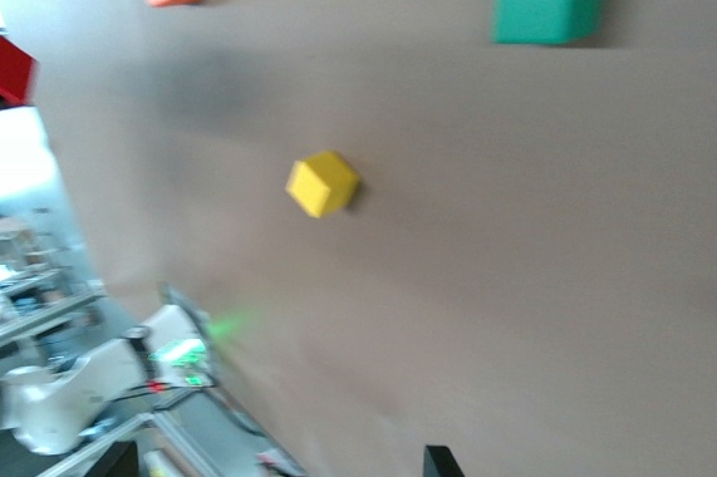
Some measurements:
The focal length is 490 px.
Verify: width of the yellow cube @ x=322, y=183 > 100 mm? Yes or no? Answer: No
